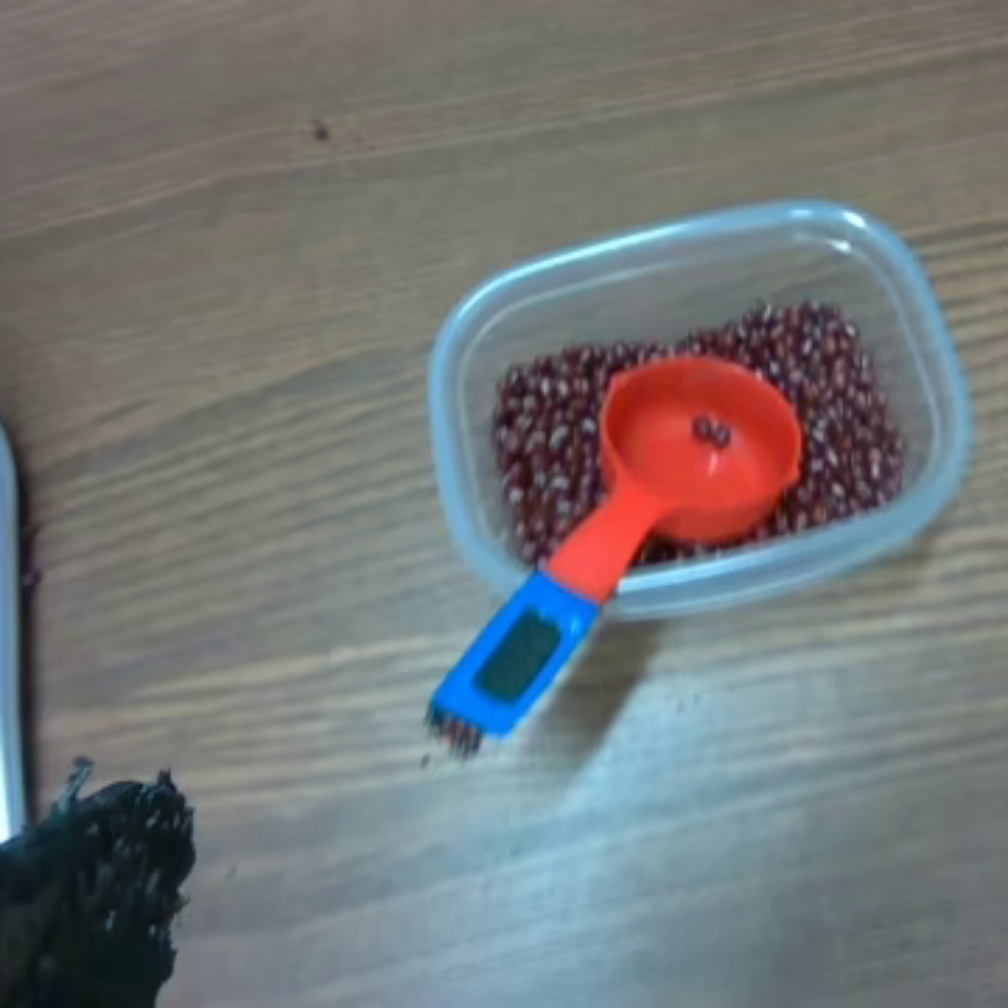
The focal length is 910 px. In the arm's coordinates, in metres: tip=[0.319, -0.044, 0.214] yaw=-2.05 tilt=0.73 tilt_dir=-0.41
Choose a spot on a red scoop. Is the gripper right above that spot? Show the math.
Red scoop: at (695, 457)
Spot straight below the gripper: (677, 798)
Offset right in the picture ≈ 0.008 m
Offset up in the picture ≈ 0.113 m
Picture right, in the arm's axes = (cos(yaw), sin(yaw)) = (cos(-2.05), sin(-2.05)) = (-0.461, -0.887)
Picture up, in the arm's axes = (-sin(yaw), cos(yaw)) = (0.887, -0.461)
Move = offset right * picture right + offset up * picture up = 0.008 * (-0.461, -0.887) + 0.113 * (0.887, -0.461) = (0.097, -0.059) m
New position = tip + move = (0.319, -0.044) + (0.097, -0.059) = (0.416, -0.103) m
Distance to move = sqrt(0.097^2 + (-0.059)^2) = 0.114 m
Lined up (within 0.02 m)? 0.114 >= 0.02, so no
